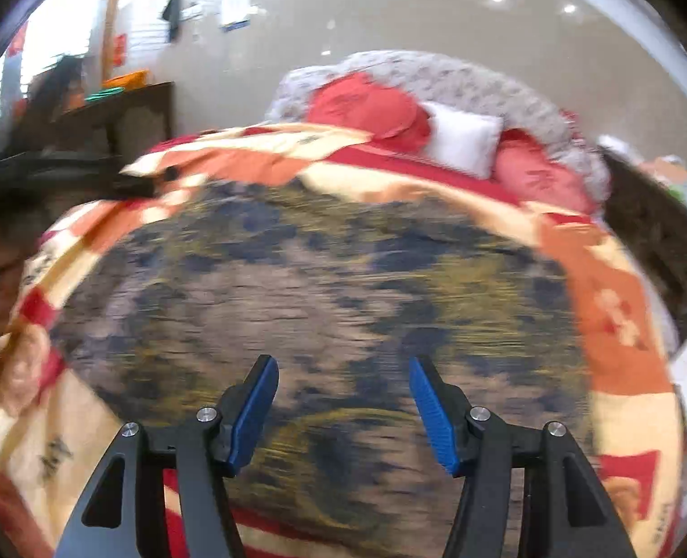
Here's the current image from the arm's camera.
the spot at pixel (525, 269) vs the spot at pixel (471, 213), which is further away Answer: the spot at pixel (471, 213)
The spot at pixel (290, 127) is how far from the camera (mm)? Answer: 502 millimeters
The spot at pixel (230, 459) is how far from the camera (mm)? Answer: 59 millimeters
